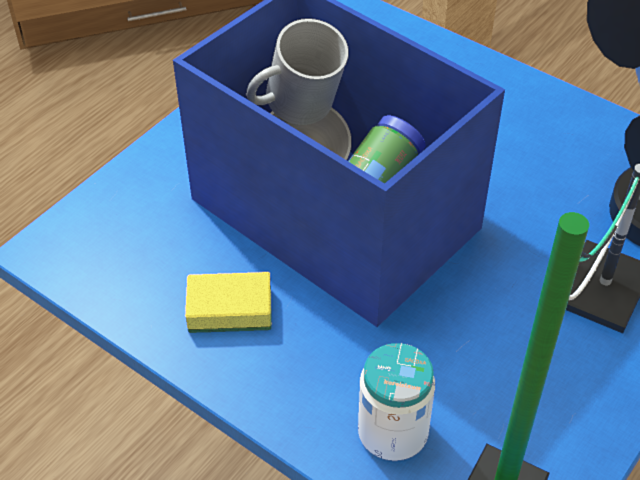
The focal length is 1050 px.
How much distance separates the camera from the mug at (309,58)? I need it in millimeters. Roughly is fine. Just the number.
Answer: 1247
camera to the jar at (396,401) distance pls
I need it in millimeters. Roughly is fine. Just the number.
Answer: 988
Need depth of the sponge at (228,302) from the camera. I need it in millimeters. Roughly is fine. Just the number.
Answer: 1166
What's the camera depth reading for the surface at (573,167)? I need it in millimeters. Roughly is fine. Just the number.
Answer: 1349
